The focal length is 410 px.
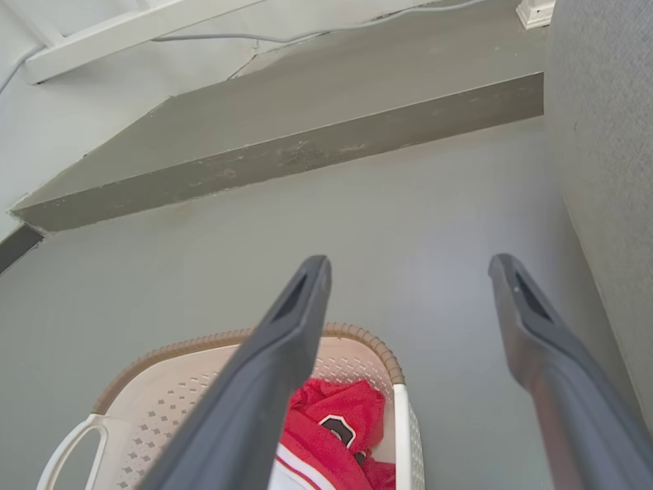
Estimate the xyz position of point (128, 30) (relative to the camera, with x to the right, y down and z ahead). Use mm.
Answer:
(-310, -337, 672)

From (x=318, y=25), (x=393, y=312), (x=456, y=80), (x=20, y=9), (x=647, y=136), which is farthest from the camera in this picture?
(x=318, y=25)

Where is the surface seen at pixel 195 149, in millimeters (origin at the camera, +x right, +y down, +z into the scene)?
(-219, -160, 720)

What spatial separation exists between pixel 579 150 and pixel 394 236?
29.9 cm

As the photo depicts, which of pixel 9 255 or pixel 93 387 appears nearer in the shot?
pixel 93 387

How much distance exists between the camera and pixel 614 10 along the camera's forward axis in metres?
0.196

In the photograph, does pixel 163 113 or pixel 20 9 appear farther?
pixel 163 113

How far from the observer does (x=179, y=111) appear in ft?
2.767

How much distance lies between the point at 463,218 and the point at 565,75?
255mm

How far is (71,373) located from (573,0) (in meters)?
0.748

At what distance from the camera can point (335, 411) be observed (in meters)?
0.366

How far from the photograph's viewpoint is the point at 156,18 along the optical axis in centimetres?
64.9

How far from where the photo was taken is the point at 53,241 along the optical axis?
0.880 meters

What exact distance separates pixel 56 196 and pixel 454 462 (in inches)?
32.13

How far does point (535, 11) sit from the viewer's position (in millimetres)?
557

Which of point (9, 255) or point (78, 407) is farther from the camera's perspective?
point (9, 255)

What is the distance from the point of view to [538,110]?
1.782ft

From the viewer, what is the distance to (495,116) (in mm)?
562

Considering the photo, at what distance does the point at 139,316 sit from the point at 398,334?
40.7 cm

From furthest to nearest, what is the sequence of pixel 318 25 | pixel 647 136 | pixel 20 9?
pixel 318 25
pixel 20 9
pixel 647 136

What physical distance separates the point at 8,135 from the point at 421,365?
82.2 cm

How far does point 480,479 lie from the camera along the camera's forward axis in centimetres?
33.7

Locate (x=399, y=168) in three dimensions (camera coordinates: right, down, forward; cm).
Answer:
(11.2, -11.7, 60.7)
